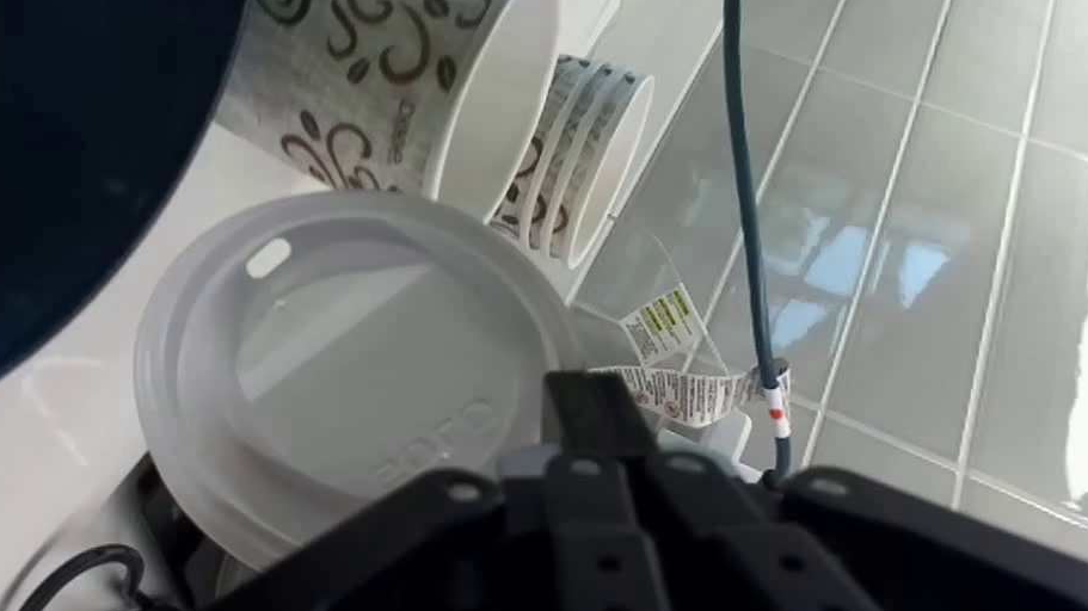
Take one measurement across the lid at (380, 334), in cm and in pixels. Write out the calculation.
Real span ~ 8.5 cm
Opposite edges: (145, 434), (535, 270)
Apparent span = sqrt((535 - 145)**2 + (434 - 270)**2) = 423 px
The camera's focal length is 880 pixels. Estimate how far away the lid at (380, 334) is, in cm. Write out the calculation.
Distance from the camera = focal length * real span / apparent span = 880 * 8.5 / 423 = 17.7 cm
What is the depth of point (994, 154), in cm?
81.9
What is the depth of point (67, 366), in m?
0.309
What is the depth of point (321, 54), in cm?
22.8
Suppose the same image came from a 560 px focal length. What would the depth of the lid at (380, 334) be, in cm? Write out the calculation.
Distance from the camera = focal length * real span / apparent span = 560 * 8.5 / 423 = 11.3 cm
